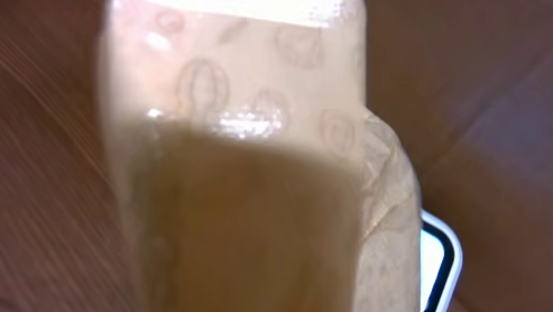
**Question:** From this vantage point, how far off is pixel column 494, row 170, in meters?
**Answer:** 0.242

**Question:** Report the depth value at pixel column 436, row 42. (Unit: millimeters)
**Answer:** 233

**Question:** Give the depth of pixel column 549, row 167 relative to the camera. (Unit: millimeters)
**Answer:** 216

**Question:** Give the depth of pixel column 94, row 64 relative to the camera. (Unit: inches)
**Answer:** 14.8

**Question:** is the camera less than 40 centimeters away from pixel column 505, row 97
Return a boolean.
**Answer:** True

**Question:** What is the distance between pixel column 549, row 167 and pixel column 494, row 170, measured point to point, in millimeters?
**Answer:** 32

